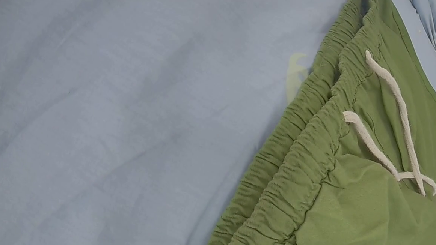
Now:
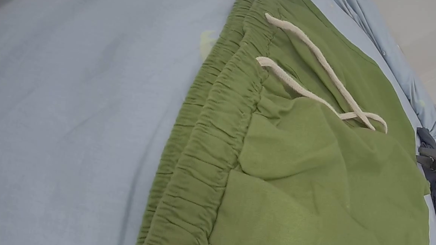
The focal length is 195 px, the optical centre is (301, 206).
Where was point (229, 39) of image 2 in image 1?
[322, 78]
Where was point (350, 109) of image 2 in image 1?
[410, 169]
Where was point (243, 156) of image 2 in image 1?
[301, 232]
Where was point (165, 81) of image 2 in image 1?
[238, 117]
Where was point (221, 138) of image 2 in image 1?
[286, 210]
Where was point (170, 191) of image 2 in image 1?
out of view
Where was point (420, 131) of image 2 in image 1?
out of view
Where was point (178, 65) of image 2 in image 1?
[257, 95]
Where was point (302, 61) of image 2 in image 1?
[383, 112]
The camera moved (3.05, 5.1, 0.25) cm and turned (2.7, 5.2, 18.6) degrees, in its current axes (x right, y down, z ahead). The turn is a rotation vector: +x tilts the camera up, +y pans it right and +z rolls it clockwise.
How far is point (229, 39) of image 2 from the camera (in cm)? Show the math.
In image 1: (322, 78)
Lens distortion: too large to triangulate
Depth ≈ 11.8 cm
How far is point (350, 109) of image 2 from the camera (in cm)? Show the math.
In image 1: (410, 169)
Lens distortion: too large to triangulate
Depth ≈ 22.6 cm
